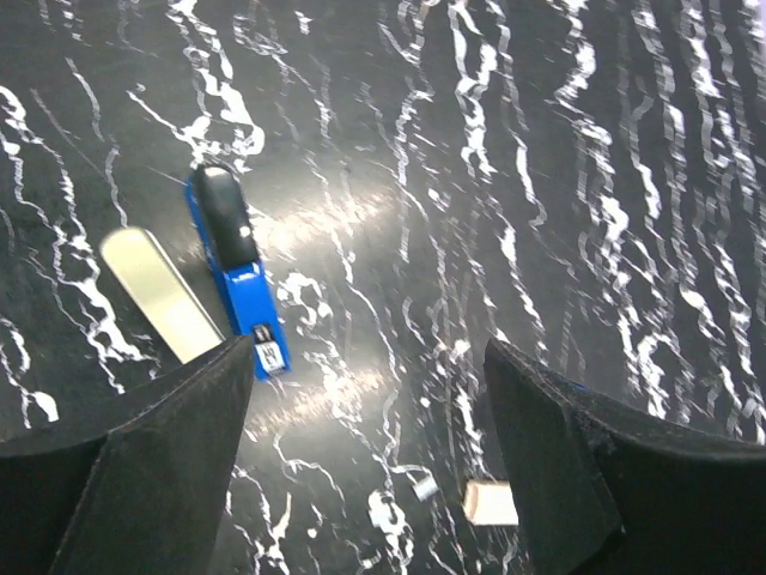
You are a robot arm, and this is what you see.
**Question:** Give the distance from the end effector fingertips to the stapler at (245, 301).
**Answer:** 170 mm

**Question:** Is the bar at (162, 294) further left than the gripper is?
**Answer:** yes

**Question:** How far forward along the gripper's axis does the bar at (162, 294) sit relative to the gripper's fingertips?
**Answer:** 97 mm

